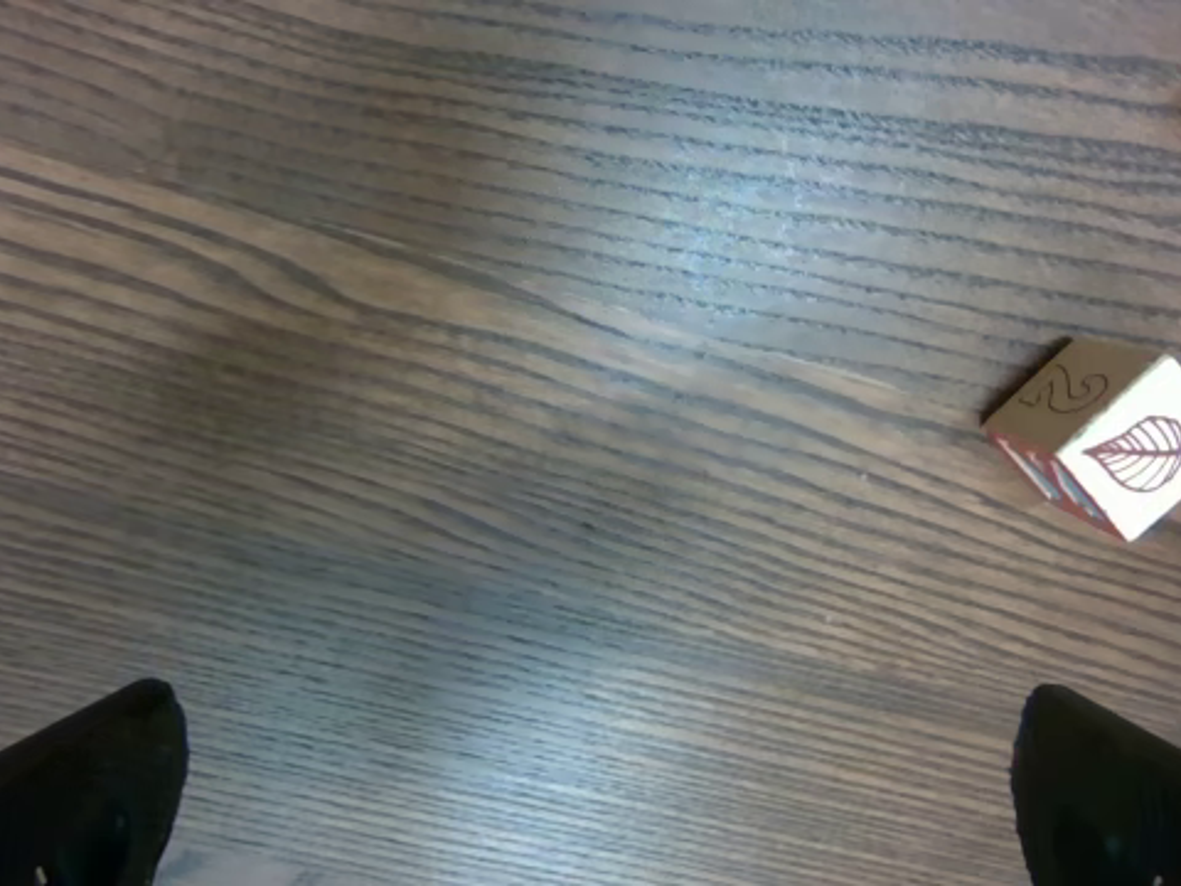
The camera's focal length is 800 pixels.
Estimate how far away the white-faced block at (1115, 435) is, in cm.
16.6
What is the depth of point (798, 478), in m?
0.195
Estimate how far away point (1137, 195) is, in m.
0.185
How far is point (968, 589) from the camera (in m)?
0.205
